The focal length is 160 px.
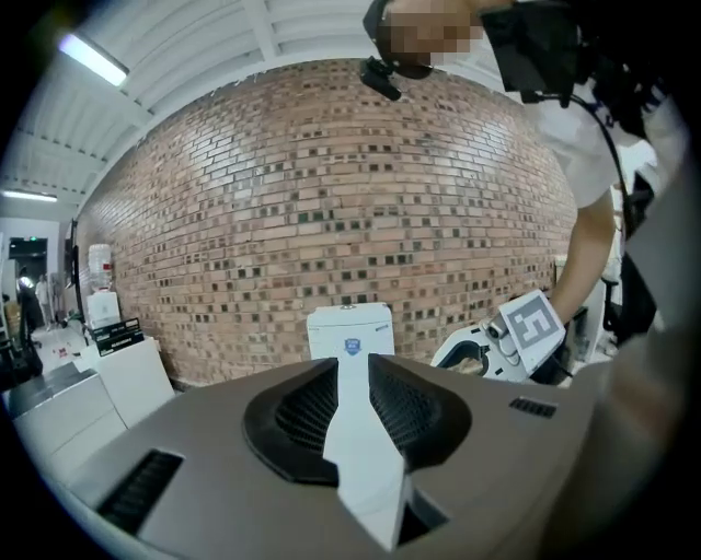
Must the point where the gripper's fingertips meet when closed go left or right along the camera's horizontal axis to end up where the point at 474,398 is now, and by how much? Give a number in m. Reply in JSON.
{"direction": "right", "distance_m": 0.032}

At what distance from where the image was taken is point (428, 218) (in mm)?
797

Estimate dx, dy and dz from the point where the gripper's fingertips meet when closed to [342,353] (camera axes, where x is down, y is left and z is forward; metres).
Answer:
(0.262, 0.049, 0.510)

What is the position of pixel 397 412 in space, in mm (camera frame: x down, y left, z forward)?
(69, -22, 66)

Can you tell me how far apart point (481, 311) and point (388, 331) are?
69.4cm

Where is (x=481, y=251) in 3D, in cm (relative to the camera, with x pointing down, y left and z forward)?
(-14.1, -75.8, 82.4)

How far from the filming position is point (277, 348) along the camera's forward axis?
2.676ft

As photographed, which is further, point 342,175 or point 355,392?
point 342,175

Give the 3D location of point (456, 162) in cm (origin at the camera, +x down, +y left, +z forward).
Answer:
(-67.6, -62.0, 77.9)

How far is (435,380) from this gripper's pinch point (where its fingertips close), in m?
0.06

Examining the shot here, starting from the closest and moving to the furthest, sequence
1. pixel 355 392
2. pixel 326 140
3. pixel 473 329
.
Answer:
pixel 473 329 → pixel 355 392 → pixel 326 140

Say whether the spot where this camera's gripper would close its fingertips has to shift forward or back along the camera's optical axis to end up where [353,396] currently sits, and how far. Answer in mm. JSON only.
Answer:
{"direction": "forward", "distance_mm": 391}

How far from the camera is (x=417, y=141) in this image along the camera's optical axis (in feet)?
2.50

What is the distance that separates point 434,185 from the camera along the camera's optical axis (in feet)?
2.58

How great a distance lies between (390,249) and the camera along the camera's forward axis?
31.59 inches

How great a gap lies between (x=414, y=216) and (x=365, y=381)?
793mm

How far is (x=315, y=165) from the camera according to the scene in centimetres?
75.6

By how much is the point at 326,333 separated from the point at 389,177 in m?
0.81

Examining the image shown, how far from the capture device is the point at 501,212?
0.81 meters

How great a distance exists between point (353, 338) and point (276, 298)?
45.0cm

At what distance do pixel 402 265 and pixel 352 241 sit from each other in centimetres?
27.9

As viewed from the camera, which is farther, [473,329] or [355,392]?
[355,392]

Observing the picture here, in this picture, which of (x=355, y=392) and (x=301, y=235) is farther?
(x=301, y=235)

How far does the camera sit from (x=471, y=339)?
205mm

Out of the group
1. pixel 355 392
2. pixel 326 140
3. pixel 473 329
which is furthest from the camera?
pixel 326 140

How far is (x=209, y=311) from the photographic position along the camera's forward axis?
0.79 m

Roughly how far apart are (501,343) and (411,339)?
73.3 centimetres
